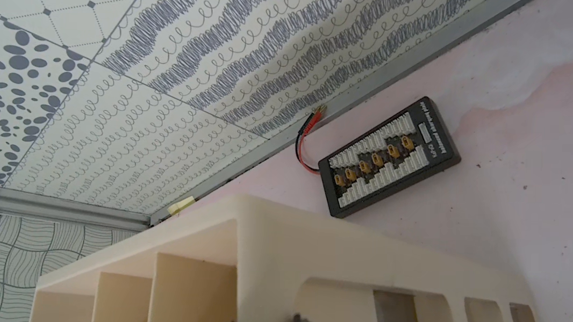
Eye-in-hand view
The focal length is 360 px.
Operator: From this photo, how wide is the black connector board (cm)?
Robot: I'd estimate 7cm.
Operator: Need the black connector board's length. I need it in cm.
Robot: Approximately 14cm.
